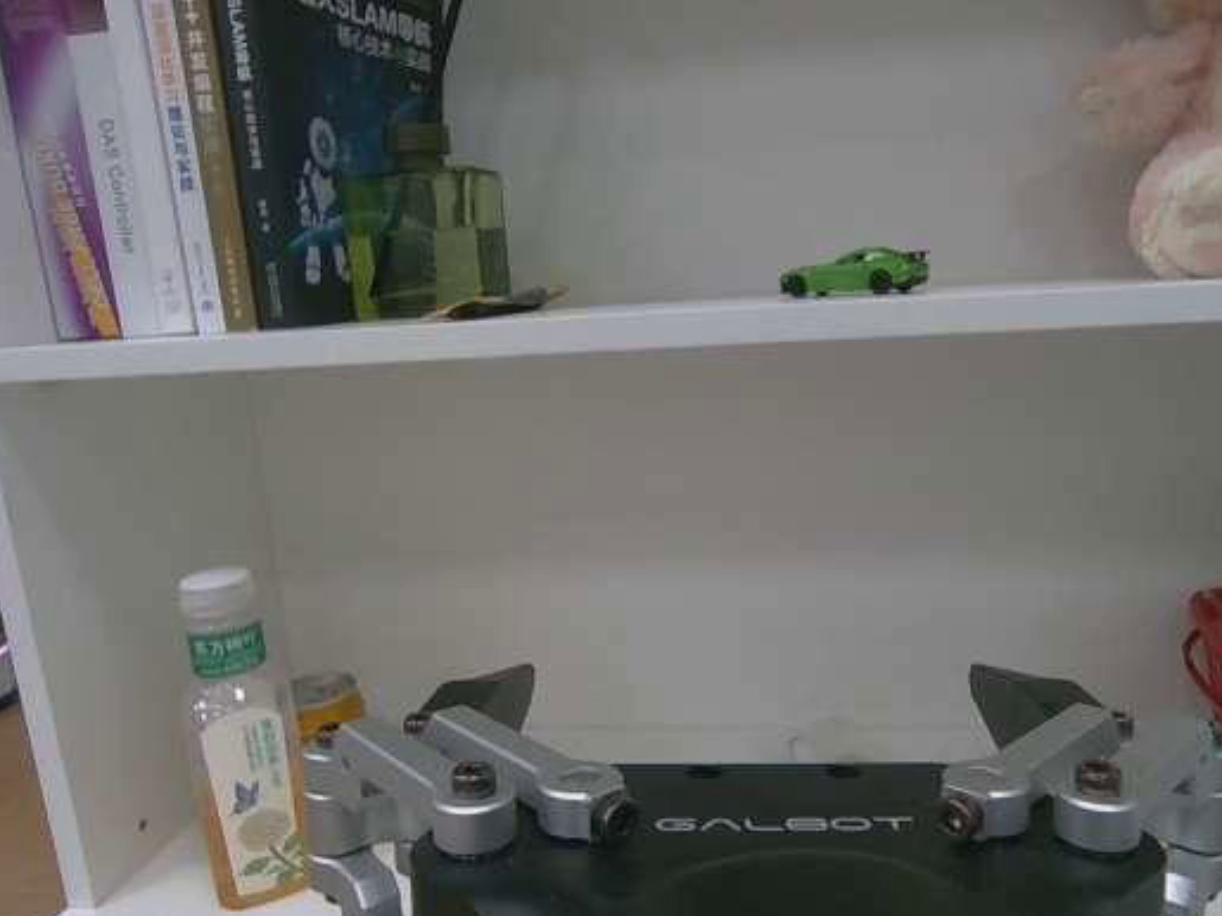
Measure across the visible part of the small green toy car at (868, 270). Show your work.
True span ≈ 7.9 cm
Opposite edges: (783, 275), (928, 268)
Span in the image = √((928 − 783)² + (275 − 268)²) = 145 px
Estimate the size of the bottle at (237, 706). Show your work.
True span ≈ 20.8 cm
Opposite edges: (218, 569), (265, 901)
Span in the image = √((265 − 218)² + (901 − 569)²) = 335 px
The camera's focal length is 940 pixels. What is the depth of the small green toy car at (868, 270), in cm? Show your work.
Distance = focal length × true span ÷ span in the image = 940 × 7.9 ÷ 145 = 51.2 cm
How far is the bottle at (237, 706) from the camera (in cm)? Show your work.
Distance = focal length × true span ÷ span in the image = 940 × 20.8 ÷ 335 = 58.4 cm
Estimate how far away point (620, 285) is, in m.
0.695
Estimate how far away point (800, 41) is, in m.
0.644
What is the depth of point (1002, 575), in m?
0.705
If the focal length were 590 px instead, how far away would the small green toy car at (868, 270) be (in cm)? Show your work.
Distance = focal length × true span ÷ span in the image = 590 × 7.9 ÷ 145 = 32.1 cm
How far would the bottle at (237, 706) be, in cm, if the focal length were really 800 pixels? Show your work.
Distance = focal length × true span ÷ span in the image = 800 × 20.8 ÷ 335 = 49.7 cm
